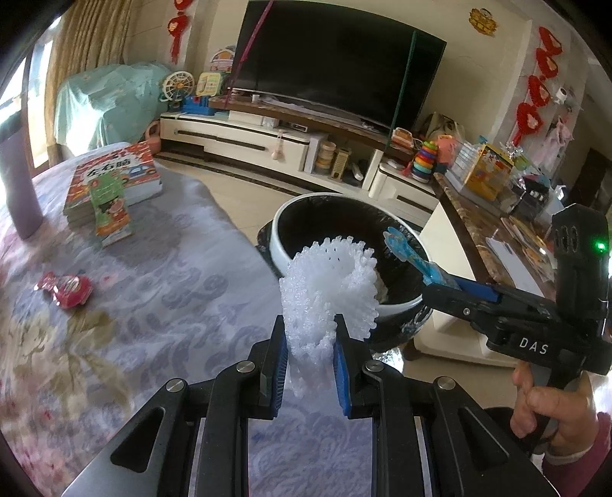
* **depth of point (420, 282):** 25.7 cm
* **depth of point (246, 206):** 111.0 cm
* **point (187, 149) or point (405, 284) nearer camera:** Point (405, 284)
* **nearest to cam (point (230, 387)|point (394, 172)):** Point (230, 387)
* **point (420, 282) / point (246, 206) distance:** 100.4 cm
